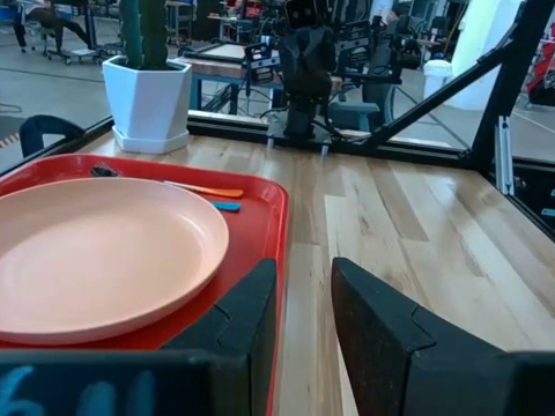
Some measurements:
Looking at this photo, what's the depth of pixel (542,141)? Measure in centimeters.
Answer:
368.5 cm
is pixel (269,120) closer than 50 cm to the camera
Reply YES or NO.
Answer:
NO
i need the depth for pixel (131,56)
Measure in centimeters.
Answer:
59.7 cm
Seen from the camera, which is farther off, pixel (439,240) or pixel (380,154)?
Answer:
pixel (380,154)
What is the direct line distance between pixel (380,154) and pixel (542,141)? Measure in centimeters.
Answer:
383.3 cm
